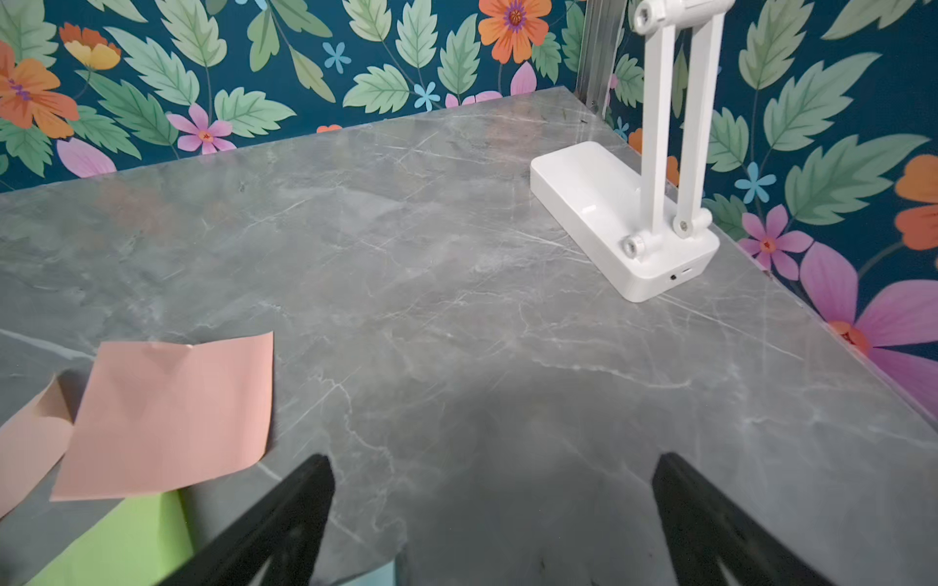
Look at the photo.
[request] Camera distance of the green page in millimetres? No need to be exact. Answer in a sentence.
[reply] The green page sits 143 millimeters from the camera.
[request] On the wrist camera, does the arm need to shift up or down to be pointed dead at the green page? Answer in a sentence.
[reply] The gripper, to aim squarely at the green page, must move in the image down.
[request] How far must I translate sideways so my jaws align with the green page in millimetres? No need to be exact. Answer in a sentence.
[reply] In the left-right direction, the green page is displaced from the claw by 155 millimeters to the left.
